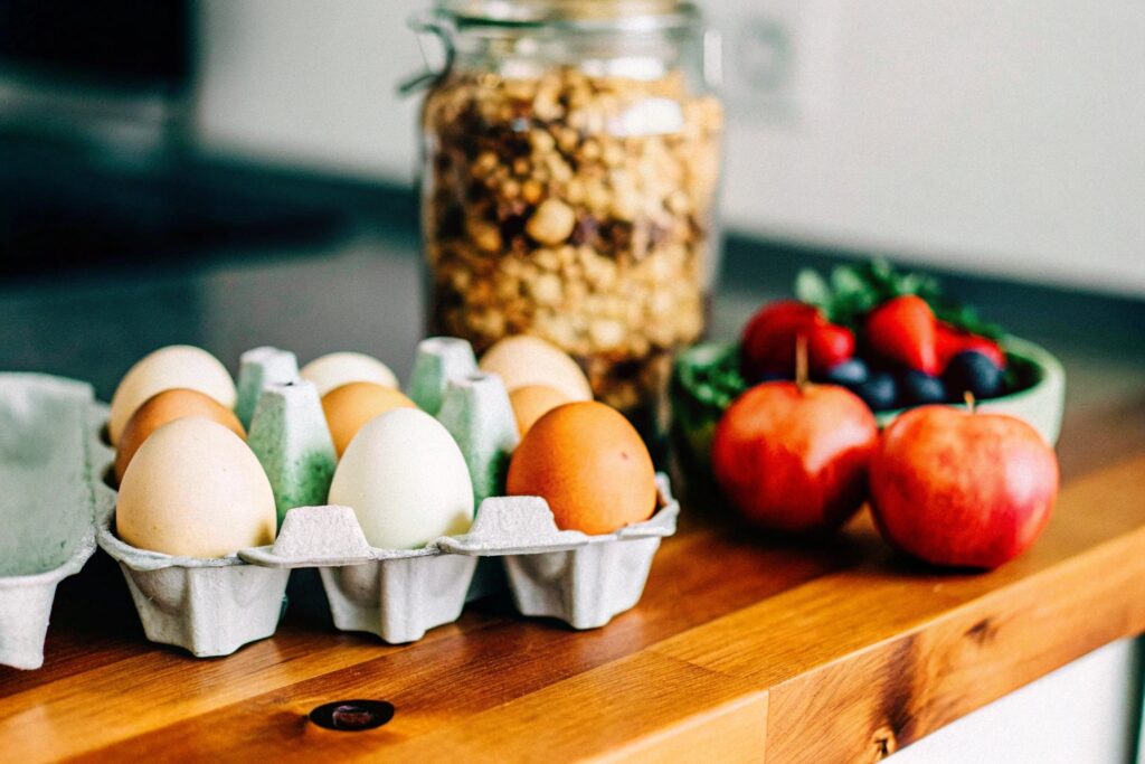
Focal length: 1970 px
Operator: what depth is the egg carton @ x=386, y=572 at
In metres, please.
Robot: 0.582 m
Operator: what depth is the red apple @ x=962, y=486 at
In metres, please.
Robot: 0.637 m
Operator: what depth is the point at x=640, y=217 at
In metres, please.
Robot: 0.737 m
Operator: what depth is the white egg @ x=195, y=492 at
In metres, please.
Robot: 0.570 m
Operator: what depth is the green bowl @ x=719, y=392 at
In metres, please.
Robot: 0.731 m
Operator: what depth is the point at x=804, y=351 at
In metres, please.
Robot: 0.730 m
